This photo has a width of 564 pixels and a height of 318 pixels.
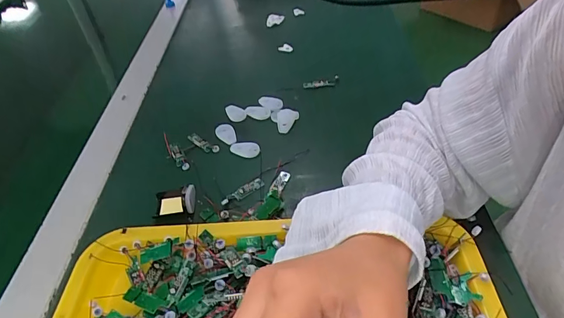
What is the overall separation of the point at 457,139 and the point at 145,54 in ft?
1.690

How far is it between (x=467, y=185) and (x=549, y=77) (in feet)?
0.356

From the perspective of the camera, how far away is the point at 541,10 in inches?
9.60

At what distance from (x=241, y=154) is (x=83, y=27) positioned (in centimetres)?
132.8

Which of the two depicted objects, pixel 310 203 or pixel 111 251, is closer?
pixel 310 203

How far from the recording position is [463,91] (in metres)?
0.293

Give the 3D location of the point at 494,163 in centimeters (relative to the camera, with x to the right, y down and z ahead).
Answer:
(15.8, 0.3, 28.8)

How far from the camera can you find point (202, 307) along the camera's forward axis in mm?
289

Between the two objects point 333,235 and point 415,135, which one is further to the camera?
point 415,135

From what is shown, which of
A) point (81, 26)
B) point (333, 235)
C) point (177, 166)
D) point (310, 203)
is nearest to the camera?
point (333, 235)

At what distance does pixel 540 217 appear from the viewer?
280mm

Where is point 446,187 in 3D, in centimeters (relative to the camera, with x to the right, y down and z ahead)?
(14.0, 2.5, 32.7)

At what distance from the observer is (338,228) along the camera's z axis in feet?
0.778

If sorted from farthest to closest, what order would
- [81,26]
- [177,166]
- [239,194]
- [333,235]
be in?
[81,26] → [177,166] → [239,194] → [333,235]

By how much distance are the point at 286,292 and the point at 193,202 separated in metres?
0.252

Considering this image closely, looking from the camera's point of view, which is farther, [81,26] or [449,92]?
[81,26]

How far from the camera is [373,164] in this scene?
0.291 m

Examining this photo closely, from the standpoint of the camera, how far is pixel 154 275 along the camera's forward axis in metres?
0.331

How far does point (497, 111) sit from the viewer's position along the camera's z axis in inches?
10.60

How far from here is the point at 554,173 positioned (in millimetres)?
257

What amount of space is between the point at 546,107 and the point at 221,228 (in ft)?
0.852

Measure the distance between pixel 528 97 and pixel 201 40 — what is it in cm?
61.4

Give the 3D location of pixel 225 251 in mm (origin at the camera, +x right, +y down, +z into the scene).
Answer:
(-48, 77, 324)
